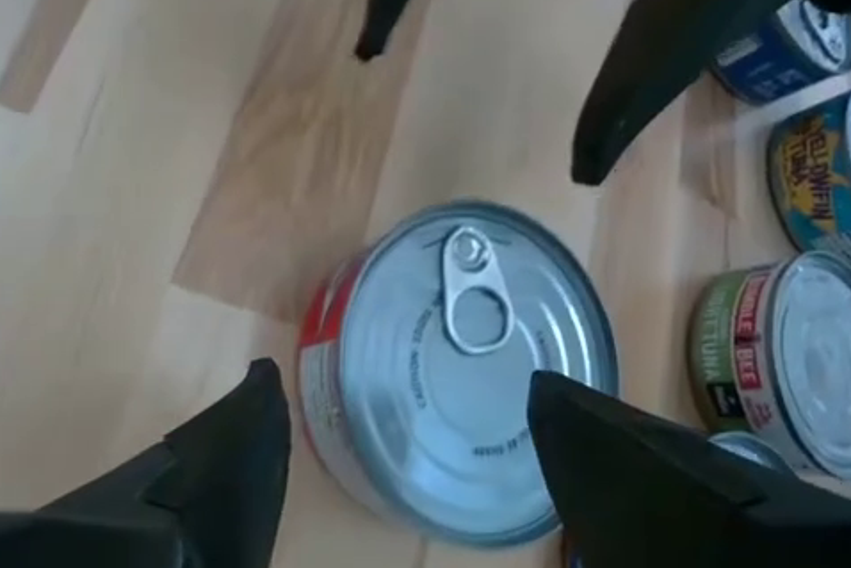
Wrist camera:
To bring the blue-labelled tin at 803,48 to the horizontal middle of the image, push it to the left.
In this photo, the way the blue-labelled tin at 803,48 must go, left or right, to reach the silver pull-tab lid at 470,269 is left.
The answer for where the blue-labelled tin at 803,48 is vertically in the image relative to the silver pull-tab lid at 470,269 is up.
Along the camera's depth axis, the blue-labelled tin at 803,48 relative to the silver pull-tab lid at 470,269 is farther.
